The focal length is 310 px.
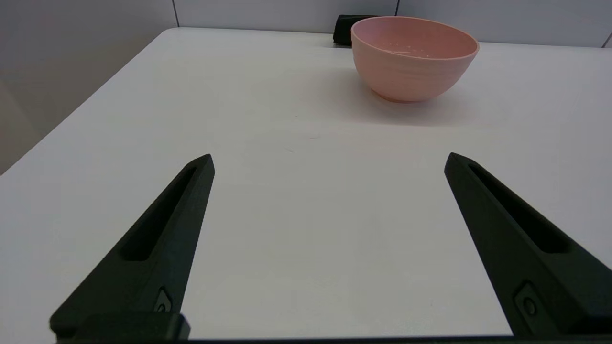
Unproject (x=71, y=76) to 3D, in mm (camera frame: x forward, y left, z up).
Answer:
(627, 493, 206)

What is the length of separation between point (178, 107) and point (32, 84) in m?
0.51

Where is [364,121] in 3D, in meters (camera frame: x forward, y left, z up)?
(0.359, -0.063, 0.064)

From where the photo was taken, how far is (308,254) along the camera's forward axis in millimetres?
223

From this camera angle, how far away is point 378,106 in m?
0.39

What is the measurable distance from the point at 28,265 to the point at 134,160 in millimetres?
116

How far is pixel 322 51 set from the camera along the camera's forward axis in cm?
52.0

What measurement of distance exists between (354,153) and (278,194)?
95 millimetres

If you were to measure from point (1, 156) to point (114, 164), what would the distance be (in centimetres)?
76.4

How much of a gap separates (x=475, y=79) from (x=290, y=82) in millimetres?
279

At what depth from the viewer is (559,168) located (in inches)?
12.21

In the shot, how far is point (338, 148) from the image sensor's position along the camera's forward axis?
31.9cm

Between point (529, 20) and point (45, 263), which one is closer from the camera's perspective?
point (45, 263)

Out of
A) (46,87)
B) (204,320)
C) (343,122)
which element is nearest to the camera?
(204,320)

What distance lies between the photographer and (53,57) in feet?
1.98

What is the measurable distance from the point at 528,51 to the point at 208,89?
57.0cm

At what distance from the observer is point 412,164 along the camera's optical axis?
12.00 inches

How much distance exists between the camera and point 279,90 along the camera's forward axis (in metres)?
0.41

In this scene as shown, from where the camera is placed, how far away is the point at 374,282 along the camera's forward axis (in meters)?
0.21

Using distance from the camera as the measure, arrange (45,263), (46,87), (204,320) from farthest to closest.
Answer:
(46,87)
(45,263)
(204,320)

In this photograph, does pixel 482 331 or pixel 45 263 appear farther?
pixel 45 263

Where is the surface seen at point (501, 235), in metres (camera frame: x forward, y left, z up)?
(0.086, -0.053, -0.017)

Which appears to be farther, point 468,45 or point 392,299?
point 468,45
